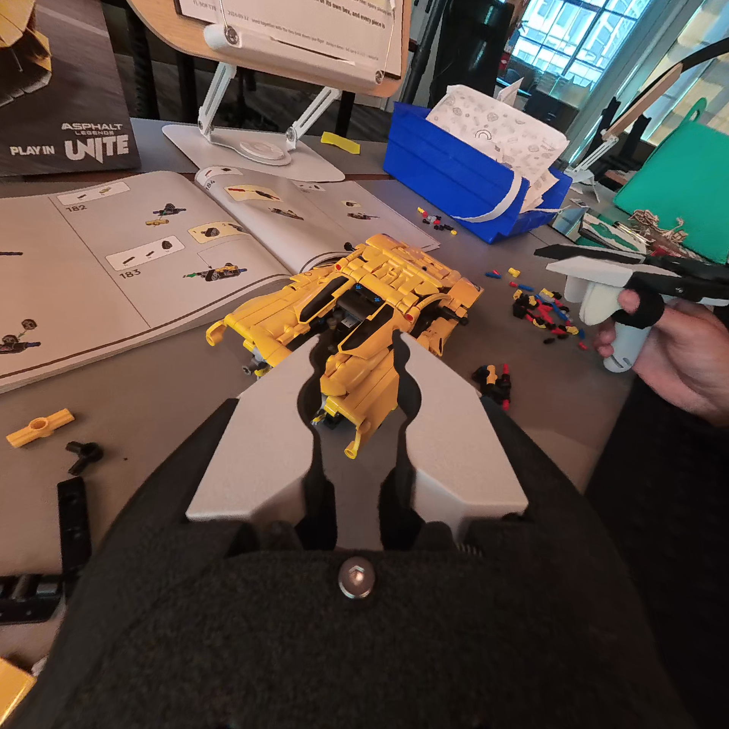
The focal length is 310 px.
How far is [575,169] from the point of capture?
1234mm

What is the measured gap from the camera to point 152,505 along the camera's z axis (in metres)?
0.064

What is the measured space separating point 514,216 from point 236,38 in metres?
0.391

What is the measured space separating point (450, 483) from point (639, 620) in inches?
1.36

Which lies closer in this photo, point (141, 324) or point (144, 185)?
point (141, 324)

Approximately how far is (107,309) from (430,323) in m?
0.238

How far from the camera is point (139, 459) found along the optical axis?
16.3 centimetres

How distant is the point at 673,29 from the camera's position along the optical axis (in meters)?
4.705

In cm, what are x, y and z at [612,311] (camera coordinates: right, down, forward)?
(23.3, -5.0, 28.7)

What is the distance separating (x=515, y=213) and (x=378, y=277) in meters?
0.352

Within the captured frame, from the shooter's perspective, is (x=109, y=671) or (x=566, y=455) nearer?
(x=109, y=671)

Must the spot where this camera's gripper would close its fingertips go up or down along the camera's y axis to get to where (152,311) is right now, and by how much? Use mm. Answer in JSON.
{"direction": "up", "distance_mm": 23}

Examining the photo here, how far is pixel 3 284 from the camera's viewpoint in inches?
7.87

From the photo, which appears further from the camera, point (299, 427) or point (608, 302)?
point (608, 302)

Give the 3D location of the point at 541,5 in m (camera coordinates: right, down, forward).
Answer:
(2.753, -5.592, 4.764)

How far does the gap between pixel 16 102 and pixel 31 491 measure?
1.024 ft

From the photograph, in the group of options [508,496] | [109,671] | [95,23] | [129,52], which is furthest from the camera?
[129,52]

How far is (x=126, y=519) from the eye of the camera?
0.202 ft

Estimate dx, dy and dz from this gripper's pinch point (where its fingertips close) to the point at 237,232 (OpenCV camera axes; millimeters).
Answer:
(-118, -109, 133)

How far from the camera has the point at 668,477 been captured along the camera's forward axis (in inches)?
9.69

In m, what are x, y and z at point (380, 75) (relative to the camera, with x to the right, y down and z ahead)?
(0.020, -0.363, 0.384)

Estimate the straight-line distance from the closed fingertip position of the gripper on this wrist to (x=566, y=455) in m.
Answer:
0.219

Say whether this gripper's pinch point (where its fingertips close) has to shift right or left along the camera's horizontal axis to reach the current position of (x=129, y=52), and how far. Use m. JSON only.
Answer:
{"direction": "left", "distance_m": 1.897}

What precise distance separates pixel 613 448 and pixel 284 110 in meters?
3.575

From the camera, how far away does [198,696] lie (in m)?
0.038

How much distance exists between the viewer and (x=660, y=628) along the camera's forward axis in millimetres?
168

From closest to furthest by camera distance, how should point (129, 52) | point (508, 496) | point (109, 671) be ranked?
point (109, 671) → point (508, 496) → point (129, 52)
